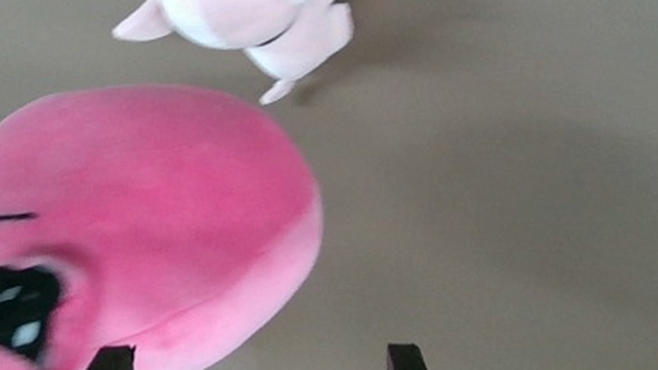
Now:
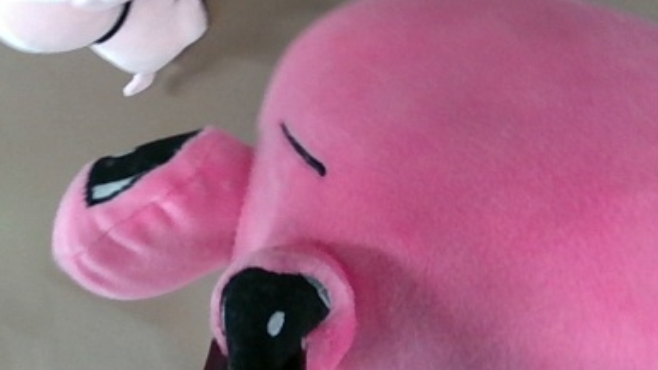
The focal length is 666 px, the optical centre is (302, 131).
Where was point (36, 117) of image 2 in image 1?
hidden
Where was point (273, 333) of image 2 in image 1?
moved
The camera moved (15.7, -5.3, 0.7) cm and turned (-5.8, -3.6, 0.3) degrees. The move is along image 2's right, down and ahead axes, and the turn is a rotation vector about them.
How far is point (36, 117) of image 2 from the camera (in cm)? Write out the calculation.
Same point in image 1: hidden, so can't triangulate
Depth by eye ≈ 70.5 cm
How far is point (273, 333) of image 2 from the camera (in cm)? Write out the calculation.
Same point in image 1: it moved, so can't triangulate
Depth by eye ≈ 13.7 cm
